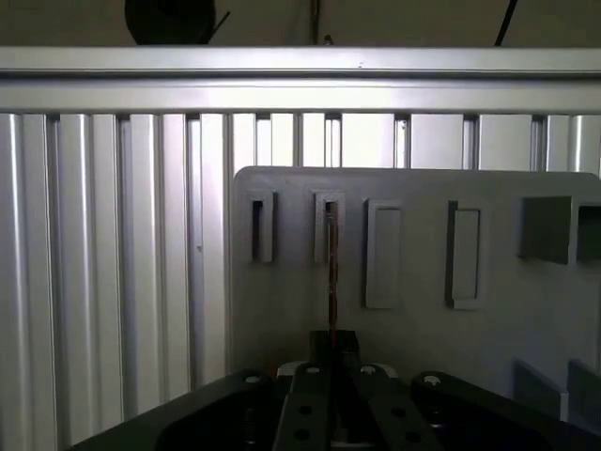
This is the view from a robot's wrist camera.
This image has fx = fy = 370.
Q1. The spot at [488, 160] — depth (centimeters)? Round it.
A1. 21 cm

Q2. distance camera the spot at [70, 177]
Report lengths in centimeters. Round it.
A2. 21 cm

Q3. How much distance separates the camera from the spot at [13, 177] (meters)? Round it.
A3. 0.21 m

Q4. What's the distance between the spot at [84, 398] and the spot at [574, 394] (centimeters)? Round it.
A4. 28 cm

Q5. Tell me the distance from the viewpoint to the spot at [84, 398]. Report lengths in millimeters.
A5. 217 mm

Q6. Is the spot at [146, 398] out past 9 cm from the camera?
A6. Yes

